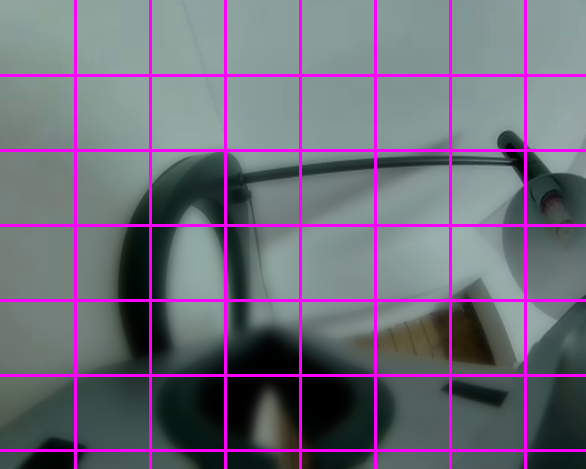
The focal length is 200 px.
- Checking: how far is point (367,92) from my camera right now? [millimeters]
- 218 millimetres
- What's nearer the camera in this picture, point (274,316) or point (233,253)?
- point (233,253)
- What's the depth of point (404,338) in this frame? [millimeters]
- 515 millimetres
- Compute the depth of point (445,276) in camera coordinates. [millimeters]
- 438 millimetres
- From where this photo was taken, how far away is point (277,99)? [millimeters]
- 211 millimetres
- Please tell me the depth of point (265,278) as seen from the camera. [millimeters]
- 453 millimetres
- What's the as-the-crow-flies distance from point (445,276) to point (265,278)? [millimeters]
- 450 millimetres
